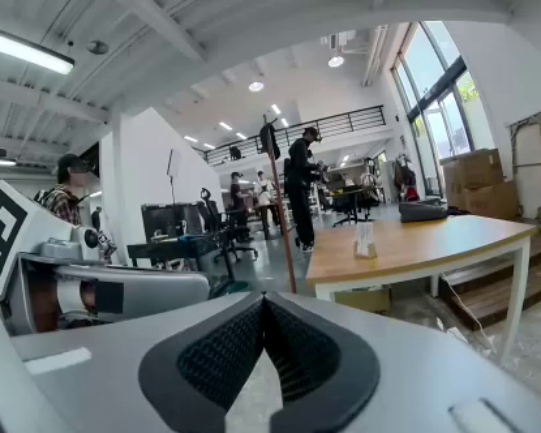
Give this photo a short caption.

People working in a bright, high-ceilinged workshop

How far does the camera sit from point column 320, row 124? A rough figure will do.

It's roughly 6.3 metres from the lens.

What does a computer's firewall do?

Blocks unwanted network traffic

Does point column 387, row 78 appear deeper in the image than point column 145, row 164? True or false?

True

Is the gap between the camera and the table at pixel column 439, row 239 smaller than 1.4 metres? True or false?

True

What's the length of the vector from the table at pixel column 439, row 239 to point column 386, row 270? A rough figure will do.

About 0.4 metres.

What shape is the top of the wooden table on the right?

It looks like a flat rectangle with rounded corners.

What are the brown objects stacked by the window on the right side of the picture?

Cardboard boxes

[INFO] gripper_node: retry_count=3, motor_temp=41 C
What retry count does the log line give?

3

